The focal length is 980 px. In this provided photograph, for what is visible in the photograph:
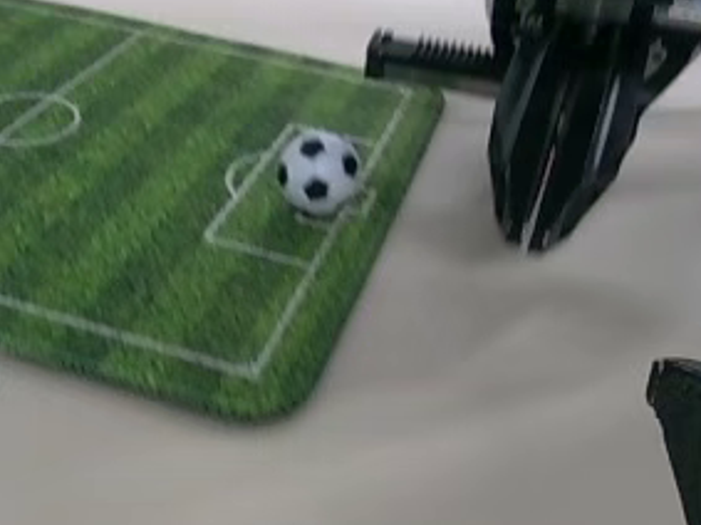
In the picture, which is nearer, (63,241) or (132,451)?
(132,451)

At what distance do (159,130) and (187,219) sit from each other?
53mm

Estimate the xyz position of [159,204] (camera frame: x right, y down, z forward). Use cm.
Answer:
(-5.1, -1.5, 26.0)

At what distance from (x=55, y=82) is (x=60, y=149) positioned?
47 mm

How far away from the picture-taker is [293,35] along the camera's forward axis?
38.5 cm

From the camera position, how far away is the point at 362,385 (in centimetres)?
21.4

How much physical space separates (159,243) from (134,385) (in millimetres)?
54

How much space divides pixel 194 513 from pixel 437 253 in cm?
11.4

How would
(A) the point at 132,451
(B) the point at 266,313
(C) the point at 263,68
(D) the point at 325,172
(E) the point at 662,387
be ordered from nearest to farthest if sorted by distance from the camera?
(E) the point at 662,387, (A) the point at 132,451, (B) the point at 266,313, (D) the point at 325,172, (C) the point at 263,68

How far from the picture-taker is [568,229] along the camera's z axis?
260 millimetres

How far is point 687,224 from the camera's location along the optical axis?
301 mm

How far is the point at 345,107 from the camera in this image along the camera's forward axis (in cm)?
33.0

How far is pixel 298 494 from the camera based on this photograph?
18.4 centimetres

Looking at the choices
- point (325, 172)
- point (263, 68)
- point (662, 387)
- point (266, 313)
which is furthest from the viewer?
point (263, 68)

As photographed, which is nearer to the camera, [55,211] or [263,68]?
[55,211]

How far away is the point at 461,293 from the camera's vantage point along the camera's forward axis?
0.250m

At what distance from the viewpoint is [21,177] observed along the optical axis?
262 mm

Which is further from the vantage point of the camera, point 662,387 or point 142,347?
point 142,347

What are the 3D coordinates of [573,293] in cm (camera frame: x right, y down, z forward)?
(5.7, 0.8, 25.8)

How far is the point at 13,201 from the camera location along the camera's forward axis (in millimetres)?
250

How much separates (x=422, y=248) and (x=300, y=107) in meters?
0.083

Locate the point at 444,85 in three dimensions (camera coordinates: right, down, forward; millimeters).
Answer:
(28, -54, 310)

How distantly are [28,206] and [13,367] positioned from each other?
62 millimetres
